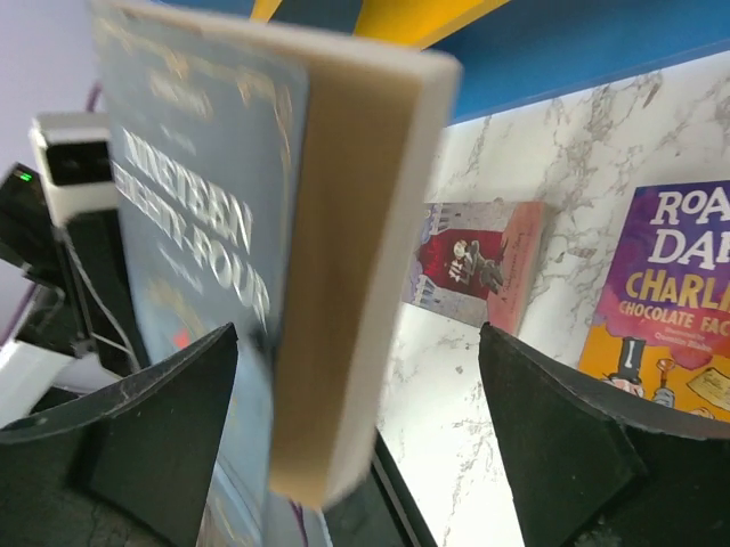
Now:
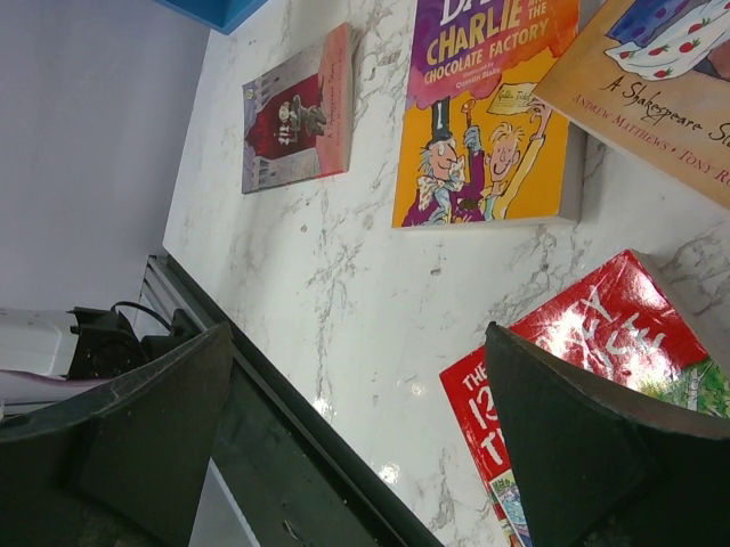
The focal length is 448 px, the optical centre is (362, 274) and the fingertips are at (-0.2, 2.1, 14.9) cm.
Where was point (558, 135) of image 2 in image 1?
out of view
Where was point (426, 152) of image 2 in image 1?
[608, 381]
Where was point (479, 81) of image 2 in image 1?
[683, 347]
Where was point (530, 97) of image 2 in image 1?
out of view
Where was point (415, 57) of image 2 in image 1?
[613, 277]
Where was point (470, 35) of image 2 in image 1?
[681, 292]
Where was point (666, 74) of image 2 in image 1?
out of view
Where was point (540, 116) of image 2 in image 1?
out of view
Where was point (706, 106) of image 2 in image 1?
out of view
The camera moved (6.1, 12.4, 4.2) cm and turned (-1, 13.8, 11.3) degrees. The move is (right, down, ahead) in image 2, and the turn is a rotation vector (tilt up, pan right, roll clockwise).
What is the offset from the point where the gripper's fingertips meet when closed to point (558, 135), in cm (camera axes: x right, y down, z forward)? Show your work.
Match in image 1: out of view, so can't triangulate
Depth by eye ≈ 22.2 cm
Right of the camera = (x - centre x) × depth / focal length = (558 - 362) × 22.2 / 448 = 9.7 cm
Down from the camera = (y - centre y) × depth / focal length = (135 - 274) × 22.2 / 448 = -6.9 cm
From the fingertips = (right, down, depth) - fingertips = (9.7, -6.9, 22.2) - (-0.2, 2.1, 14.9) = (9.9, -9.0, 7.3) cm
Between the fingers? no
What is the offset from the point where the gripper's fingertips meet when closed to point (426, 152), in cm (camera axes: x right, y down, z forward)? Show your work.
Match in image 1: (608, 381)
Lens distortion: small
With the camera's turn undone = (608, 381) rotated by (1, -13.8, -11.3) degrees = (495, 328)
Shift in y = 328 - 152 = 176 px
Pixels from centre = 328 - 274 = 54 px
Depth = (focal length × move down - pixels from centre × move ahead) / shift = (448 × 12.4 - 54 × 4.2) / 176 = (5555.2 - 226.8) / 176 = 5328.4 / 176 = 30.3 cm
Right of the camera = (x - centre x) × depth / focal length = (426 - 362) × 30.3 / 448 = 4.3 cm
Down from the camera = (y - centre y) × depth / focal length = (152 - 274) × 30.3 / 448 = -8.3 cm
From the fingertips = (right, down, depth) - fingertips = (4.3, -8.3, 30.3) - (-0.2, 2.1, 14.9) = (4.5, -10.4, 15.4) cm
Between the fingers? no
